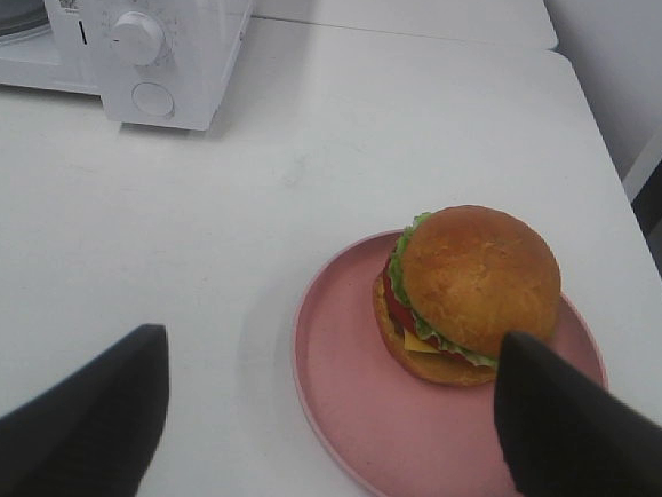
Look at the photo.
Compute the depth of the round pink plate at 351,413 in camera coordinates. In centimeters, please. 36.1 cm
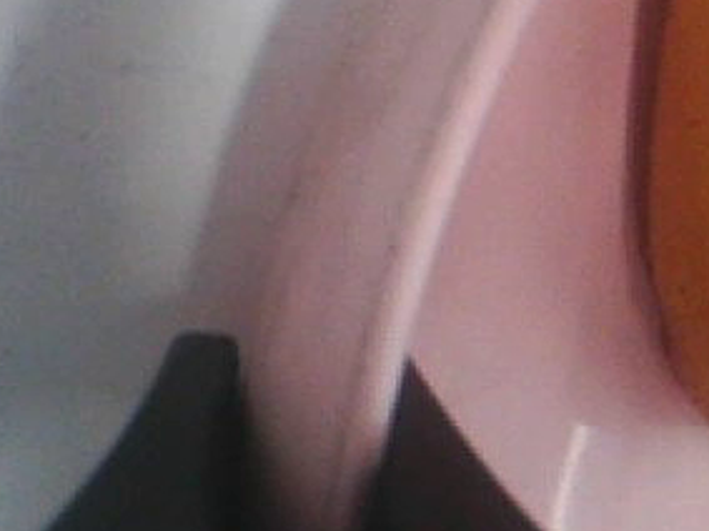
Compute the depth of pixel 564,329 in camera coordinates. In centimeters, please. 14.4 cm
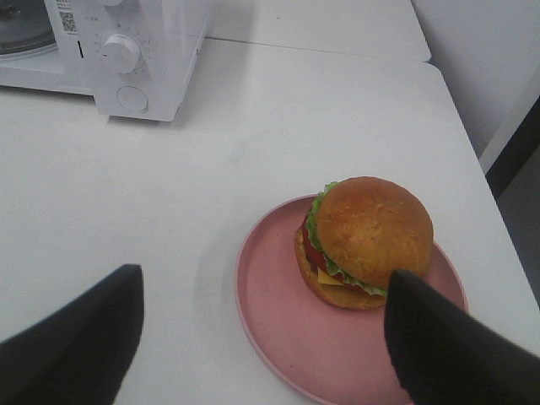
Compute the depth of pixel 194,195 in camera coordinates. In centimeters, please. 45.9 cm
